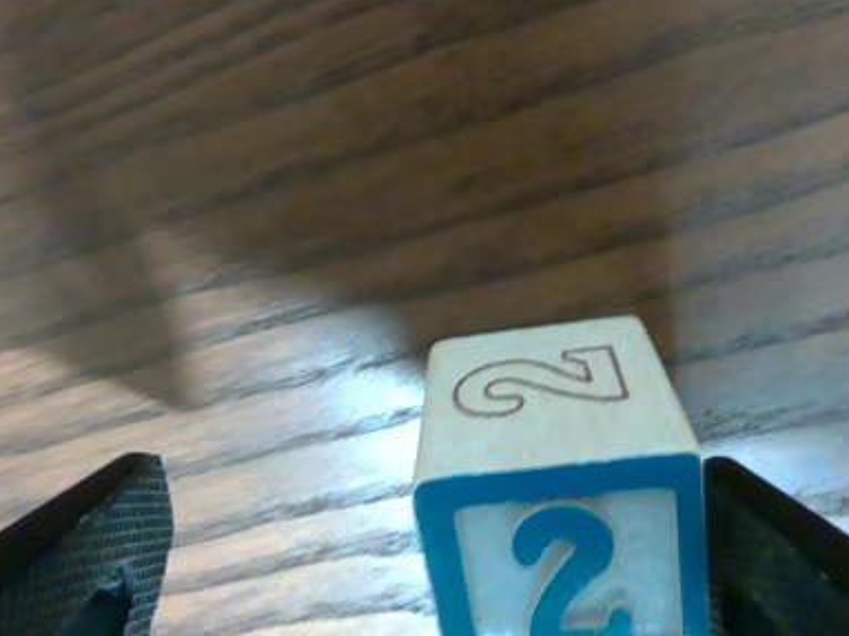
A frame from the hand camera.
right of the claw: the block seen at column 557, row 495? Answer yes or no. Yes
